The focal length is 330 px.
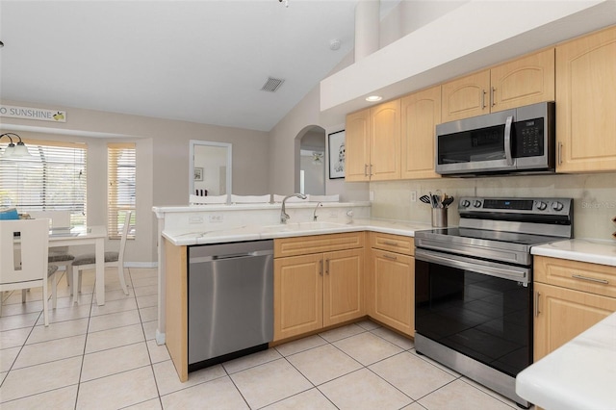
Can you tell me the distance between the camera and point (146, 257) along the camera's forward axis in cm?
539

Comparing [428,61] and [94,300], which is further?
[94,300]

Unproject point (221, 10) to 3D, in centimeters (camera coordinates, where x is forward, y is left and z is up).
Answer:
(334, 88, 199)

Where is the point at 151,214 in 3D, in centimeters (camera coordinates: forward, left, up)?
(534, 256, -15)

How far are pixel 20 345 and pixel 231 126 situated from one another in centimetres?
432

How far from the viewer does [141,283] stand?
4414 millimetres

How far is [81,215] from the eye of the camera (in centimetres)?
520

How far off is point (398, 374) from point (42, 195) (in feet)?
18.1

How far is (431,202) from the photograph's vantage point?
286 cm

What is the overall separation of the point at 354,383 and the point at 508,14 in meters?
2.46

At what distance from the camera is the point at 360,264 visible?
2.91 m

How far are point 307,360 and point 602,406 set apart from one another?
2.17 metres

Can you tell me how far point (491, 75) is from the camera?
233cm

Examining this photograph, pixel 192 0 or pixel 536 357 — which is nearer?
pixel 536 357

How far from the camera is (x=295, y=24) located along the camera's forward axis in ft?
12.1

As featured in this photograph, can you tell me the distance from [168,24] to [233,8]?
70 centimetres

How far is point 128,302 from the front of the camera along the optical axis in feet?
12.0

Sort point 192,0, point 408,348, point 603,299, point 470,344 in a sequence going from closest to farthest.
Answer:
1. point 603,299
2. point 470,344
3. point 408,348
4. point 192,0

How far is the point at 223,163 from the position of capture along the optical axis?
6.05m

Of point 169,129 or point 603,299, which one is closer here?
point 603,299

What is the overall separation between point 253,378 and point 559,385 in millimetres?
2020

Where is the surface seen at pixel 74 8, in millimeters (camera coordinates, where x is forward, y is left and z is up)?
(3061, 2189, 1846)

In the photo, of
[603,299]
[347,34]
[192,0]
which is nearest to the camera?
[603,299]
